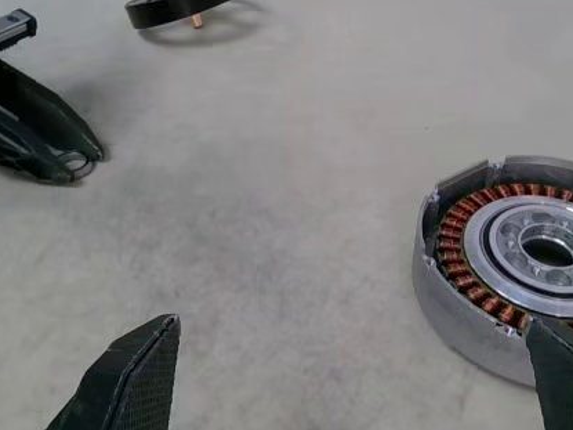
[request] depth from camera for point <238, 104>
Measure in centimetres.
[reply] Measured from the camera, point <238, 104> is 30.3 cm away.
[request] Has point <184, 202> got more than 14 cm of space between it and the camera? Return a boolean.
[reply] True
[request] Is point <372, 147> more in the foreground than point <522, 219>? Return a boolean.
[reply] False
